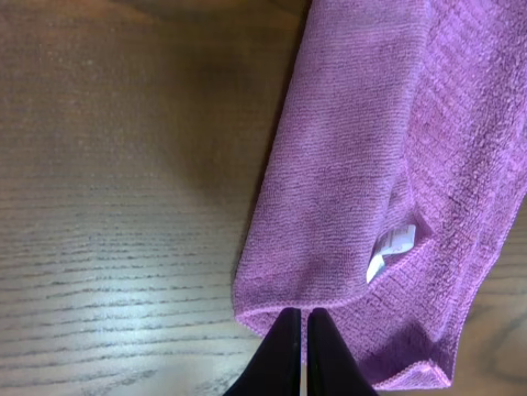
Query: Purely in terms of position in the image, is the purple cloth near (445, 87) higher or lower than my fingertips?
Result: Higher
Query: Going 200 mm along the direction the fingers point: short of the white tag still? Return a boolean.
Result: False
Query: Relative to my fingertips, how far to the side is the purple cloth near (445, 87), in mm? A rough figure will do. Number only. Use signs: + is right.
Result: +87
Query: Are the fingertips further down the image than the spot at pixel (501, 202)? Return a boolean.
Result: True
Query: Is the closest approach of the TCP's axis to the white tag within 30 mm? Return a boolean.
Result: False
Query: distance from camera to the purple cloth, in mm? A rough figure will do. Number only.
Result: 216
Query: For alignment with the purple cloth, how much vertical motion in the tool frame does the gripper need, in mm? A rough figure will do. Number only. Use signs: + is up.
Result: +38
